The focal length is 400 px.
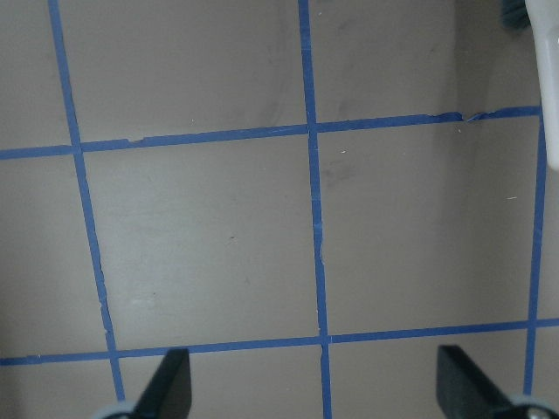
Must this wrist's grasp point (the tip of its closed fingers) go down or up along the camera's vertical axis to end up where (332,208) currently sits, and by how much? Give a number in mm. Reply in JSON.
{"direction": "up", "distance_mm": 59}

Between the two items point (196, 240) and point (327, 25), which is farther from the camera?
point (196, 240)

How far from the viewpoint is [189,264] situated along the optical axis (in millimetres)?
448

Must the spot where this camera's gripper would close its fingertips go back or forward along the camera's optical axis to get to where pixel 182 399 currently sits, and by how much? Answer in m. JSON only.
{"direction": "back", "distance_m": 0.025}

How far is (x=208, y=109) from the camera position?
0.412 metres

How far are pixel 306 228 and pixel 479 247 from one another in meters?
0.192

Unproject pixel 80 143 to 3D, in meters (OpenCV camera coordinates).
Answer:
(-0.212, -0.066, 0.419)

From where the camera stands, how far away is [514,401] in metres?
0.482

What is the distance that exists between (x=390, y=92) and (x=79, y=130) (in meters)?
0.321

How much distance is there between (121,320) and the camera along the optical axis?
1.518ft

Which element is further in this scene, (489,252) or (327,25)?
(489,252)

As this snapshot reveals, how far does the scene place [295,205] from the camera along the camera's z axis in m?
0.433

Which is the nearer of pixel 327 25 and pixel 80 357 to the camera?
pixel 327 25

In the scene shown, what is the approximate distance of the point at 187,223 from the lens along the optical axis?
0.438m

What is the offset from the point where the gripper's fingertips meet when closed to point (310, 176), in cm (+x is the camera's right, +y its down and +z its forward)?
(1.7, -9.2, 26.7)

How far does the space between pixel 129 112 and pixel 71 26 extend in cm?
9.6

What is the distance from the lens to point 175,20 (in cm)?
39.4

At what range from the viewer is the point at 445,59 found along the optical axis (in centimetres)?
40.1

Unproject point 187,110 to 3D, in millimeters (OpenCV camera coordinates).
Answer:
(-99, -98, 412)

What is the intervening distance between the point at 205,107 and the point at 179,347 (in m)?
0.275

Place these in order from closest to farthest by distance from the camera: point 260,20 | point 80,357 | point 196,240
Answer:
point 260,20, point 196,240, point 80,357

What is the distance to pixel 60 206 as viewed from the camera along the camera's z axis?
434mm

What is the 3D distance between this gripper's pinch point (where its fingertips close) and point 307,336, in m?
0.320

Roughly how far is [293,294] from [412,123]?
225mm

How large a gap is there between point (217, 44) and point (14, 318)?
38.3 centimetres

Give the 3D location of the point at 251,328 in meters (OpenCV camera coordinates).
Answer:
(-0.037, 0.140, 0.464)

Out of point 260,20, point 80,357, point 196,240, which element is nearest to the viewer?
point 260,20
